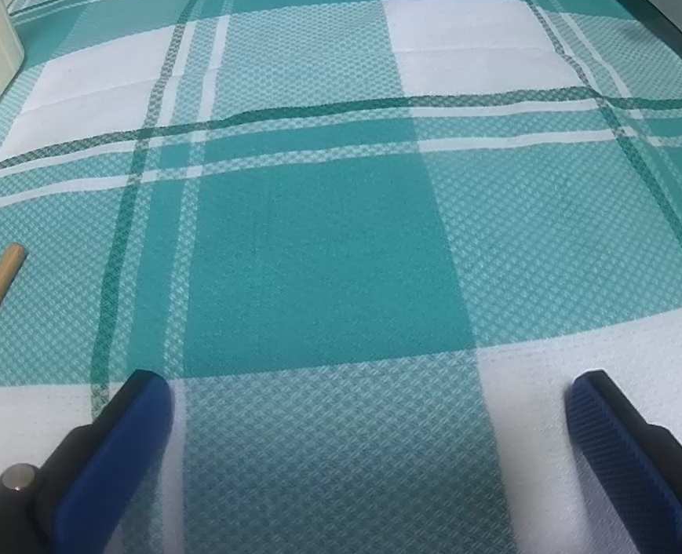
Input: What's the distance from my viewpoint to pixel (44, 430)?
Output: The camera is 10.6 centimeters from pixel (44, 430).
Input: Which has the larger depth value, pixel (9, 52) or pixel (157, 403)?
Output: Farther: pixel (9, 52)
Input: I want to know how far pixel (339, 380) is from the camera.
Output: About 11.2 centimeters.
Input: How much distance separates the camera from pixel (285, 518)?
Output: It's about 9.6 centimeters away.
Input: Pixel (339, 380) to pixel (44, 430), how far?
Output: Looks like 8.0 centimeters.
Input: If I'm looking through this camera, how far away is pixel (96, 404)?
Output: Close to 11.0 centimeters.
